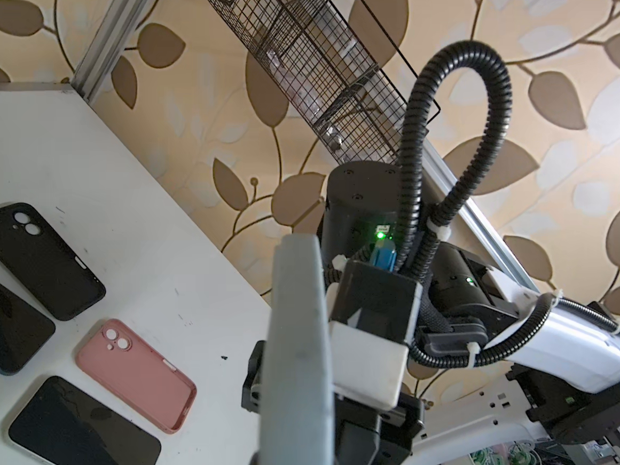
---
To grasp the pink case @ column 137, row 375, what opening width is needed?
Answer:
7.3cm
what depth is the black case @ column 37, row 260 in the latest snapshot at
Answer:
43.6cm
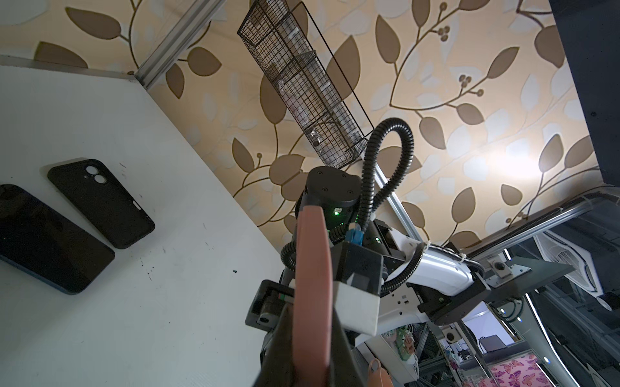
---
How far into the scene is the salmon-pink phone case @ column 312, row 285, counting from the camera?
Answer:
6.6cm
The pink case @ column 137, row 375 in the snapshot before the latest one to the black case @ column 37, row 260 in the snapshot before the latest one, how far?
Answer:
17.9cm
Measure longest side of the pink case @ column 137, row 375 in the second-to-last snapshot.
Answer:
15.4cm
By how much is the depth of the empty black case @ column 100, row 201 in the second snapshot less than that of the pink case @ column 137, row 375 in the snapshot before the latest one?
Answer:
9.5cm
